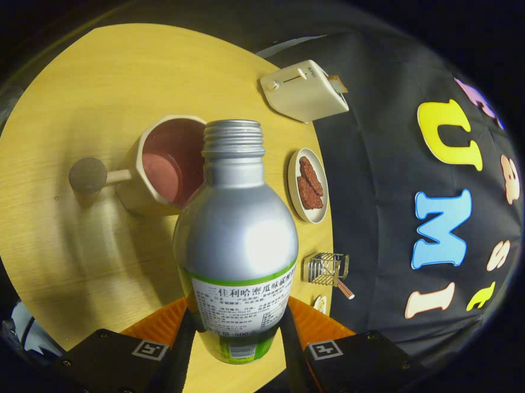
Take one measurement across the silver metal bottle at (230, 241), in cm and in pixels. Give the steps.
Real span ≈ 5.8 cm
Edges: (176, 258), (294, 223)
Span in the image = √((294 - 176)² + (258 - 223)²) = 123 px
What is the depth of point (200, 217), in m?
0.08
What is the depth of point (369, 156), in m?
0.57
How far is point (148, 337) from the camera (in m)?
0.08
